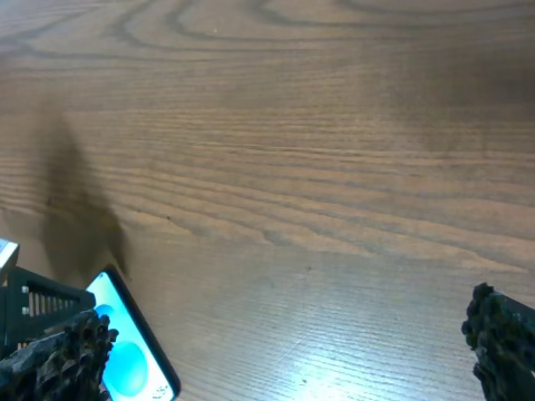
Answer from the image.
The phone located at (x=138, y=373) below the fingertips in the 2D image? Yes.
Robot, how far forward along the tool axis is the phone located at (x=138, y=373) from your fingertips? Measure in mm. I'd say 182 millimetres.
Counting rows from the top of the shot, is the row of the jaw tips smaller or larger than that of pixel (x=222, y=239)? The row number is larger for the jaw tips.
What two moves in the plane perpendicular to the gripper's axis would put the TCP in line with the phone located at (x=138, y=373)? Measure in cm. Move the gripper 13.6 centimetres left and 23.8 centimetres down.
